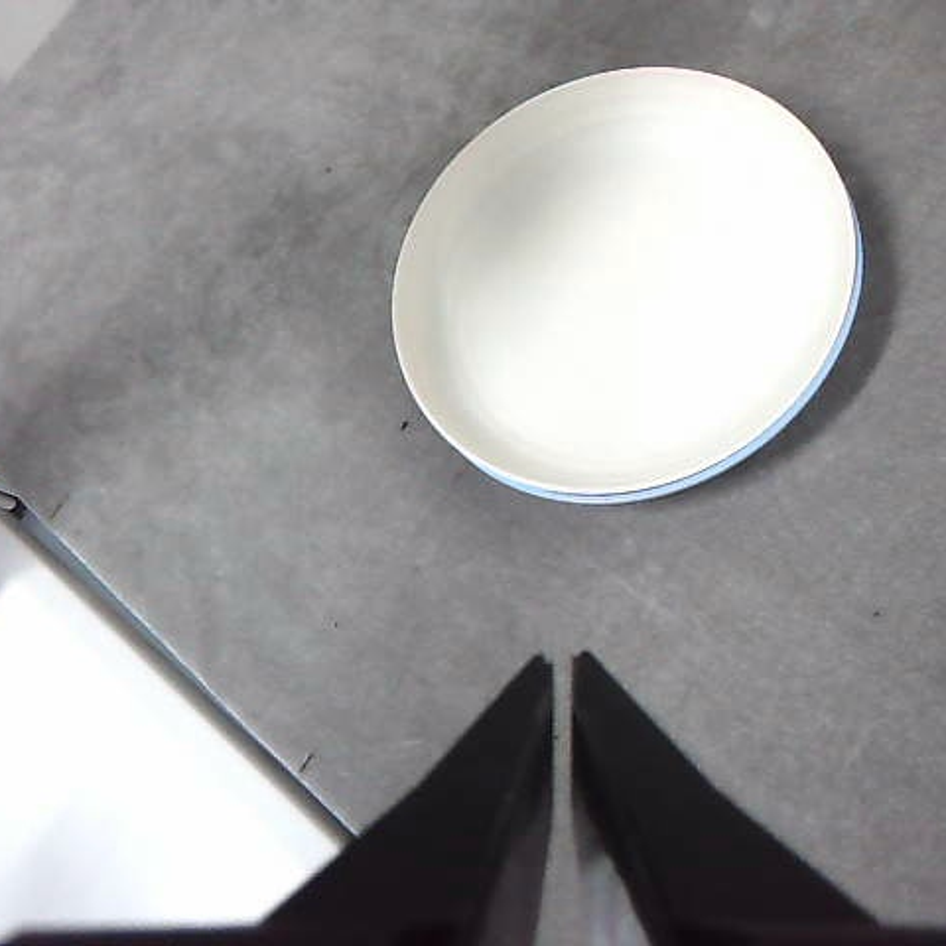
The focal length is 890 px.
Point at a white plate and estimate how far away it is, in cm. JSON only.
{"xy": [631, 276], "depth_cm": 40.7}
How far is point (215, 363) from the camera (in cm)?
48.8
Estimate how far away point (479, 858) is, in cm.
7.4
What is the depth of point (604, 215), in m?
0.423
